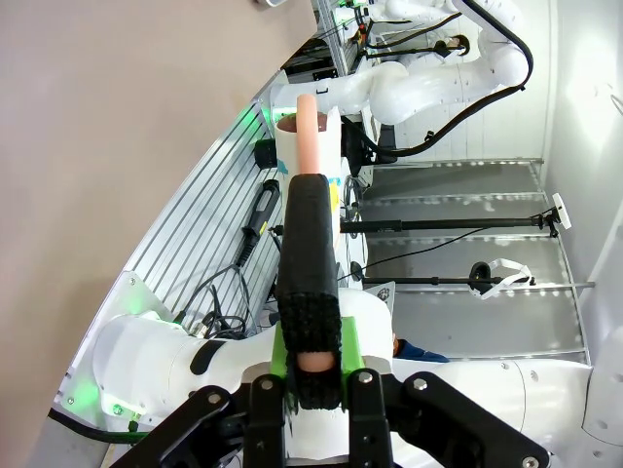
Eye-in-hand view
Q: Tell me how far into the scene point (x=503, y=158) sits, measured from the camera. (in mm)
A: 3943 mm
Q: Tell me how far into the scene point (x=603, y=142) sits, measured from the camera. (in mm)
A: 2097 mm
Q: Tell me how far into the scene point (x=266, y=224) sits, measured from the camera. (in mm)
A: 898 mm
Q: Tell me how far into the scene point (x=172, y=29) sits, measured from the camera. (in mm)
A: 376 mm
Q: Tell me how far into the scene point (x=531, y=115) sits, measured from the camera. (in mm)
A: 3361 mm
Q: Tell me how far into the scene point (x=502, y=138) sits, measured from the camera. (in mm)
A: 3736 mm
